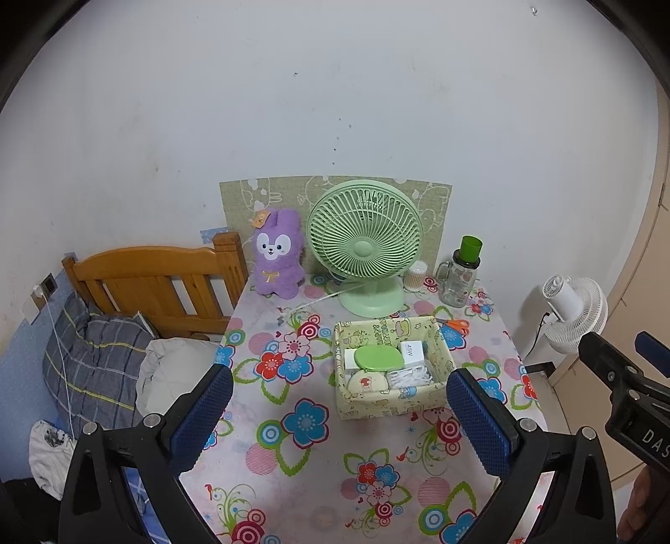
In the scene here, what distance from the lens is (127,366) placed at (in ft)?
2.106

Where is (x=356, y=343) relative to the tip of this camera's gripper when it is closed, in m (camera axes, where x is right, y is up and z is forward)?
(0.037, -0.064, 0.365)

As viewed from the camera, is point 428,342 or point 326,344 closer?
point 428,342

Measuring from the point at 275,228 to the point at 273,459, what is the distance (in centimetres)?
50.4

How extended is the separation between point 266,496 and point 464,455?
0.339 meters

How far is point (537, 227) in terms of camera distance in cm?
62.3

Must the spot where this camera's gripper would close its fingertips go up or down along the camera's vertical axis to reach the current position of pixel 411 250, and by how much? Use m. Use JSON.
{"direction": "up", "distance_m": 0.114}

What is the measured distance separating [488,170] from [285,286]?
617mm

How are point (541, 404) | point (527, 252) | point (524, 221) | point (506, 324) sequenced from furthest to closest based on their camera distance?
point (541, 404) → point (506, 324) → point (527, 252) → point (524, 221)

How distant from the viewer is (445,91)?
0.415 m

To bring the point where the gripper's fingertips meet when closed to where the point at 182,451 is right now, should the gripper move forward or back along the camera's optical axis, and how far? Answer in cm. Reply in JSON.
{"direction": "back", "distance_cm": 7.0}

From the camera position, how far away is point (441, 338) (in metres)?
0.437

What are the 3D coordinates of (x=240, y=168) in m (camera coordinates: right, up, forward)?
(-0.242, 0.308, 0.549)

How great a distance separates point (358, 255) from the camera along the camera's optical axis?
18.09 inches

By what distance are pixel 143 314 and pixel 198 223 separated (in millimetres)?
521

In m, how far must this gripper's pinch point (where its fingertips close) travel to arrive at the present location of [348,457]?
0.331

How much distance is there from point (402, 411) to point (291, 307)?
1.212 ft

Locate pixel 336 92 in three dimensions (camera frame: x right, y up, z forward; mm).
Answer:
(-4, 437, 436)

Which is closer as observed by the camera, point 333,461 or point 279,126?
point 333,461

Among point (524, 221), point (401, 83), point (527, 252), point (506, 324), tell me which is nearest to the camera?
point (401, 83)

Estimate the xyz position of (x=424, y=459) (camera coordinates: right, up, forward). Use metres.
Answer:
(0.145, -0.281, 0.350)

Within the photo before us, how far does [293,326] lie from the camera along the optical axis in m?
0.590

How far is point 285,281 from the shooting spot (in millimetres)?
633

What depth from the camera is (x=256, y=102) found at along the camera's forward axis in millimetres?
444

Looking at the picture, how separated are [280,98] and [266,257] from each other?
1.268ft

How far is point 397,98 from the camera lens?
17.36 inches

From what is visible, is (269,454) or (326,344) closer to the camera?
(269,454)
